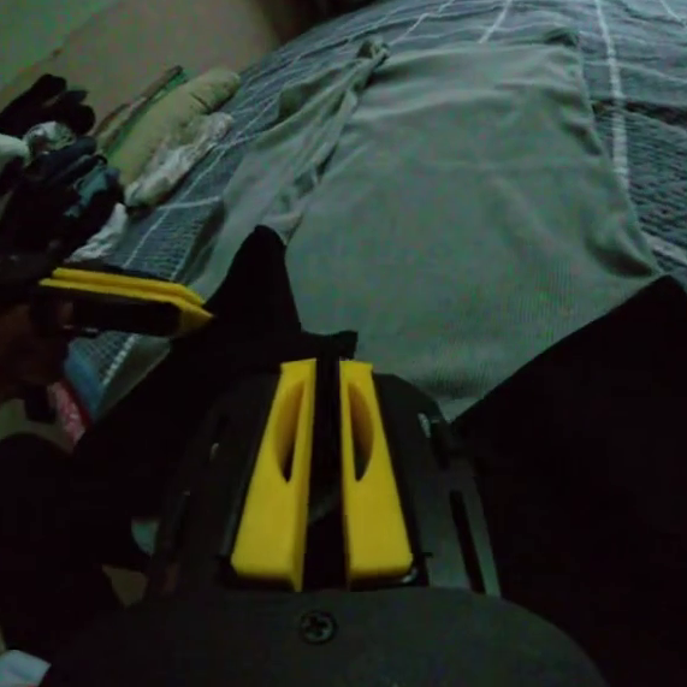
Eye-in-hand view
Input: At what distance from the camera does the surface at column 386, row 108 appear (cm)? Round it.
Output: About 39 cm
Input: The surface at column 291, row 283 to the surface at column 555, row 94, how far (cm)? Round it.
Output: About 37 cm
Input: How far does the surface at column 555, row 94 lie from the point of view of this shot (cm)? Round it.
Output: About 28 cm
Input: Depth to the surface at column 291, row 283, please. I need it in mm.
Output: About 295 mm
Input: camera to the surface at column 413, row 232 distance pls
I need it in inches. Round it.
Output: About 11 in
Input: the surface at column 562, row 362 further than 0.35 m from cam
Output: No
